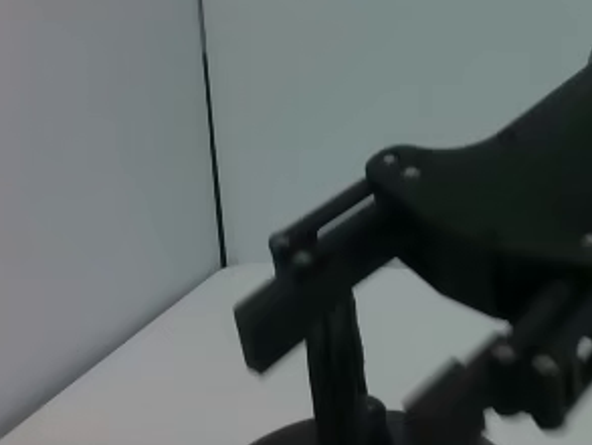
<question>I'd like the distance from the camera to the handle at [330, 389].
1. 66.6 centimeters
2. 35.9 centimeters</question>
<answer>2</answer>
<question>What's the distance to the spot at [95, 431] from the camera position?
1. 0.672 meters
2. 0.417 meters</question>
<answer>1</answer>
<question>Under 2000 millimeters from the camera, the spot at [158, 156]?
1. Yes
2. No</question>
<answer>1</answer>
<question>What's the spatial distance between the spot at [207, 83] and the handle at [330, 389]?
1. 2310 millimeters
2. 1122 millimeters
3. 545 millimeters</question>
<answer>3</answer>
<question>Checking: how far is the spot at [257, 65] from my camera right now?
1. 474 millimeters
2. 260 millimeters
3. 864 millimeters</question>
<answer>3</answer>
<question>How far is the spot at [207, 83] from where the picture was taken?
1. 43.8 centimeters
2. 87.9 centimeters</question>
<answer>2</answer>
